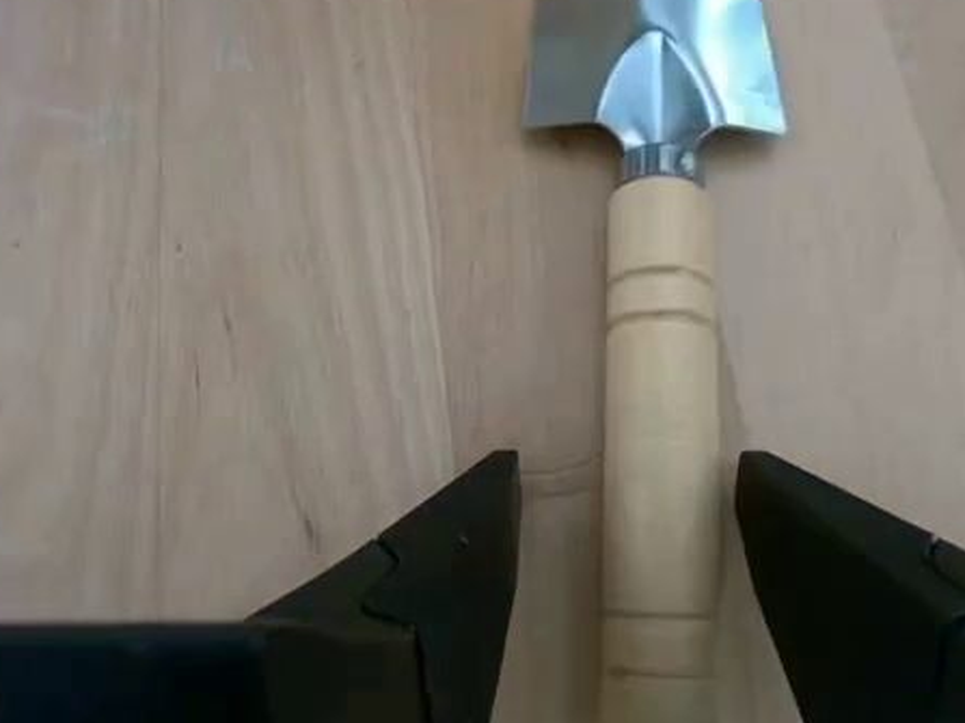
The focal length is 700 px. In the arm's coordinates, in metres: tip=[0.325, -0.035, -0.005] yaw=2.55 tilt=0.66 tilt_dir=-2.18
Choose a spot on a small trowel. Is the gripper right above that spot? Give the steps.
Small trowel: pixel (657, 316)
Where the gripper would land: (625, 477)
Offset right in the picture ~ 0.005 m
Offset up in the picture ~ 0.025 m
Picture right, in the arm's axes = (cos(yaw), sin(yaw)) = (cos(2.55), sin(2.55)) = (-0.830, 0.558)
Picture up, in the arm's axes = (-sin(yaw), cos(yaw)) = (-0.558, -0.830)
Move = offset right * picture right + offset up * picture up = 0.005 * (-0.830, 0.558) + 0.025 * (-0.558, -0.830) = (-0.018, -0.018) m
Goal = tip + move = (0.325, -0.035) + (-0.018, -0.018) = (0.307, -0.053) m
Length of the move = sqrt((-0.018)**2 + (-0.018)**2) = 0.025 m
Lined up (within 0.02 m)? 0.025 >= 0.02, so no
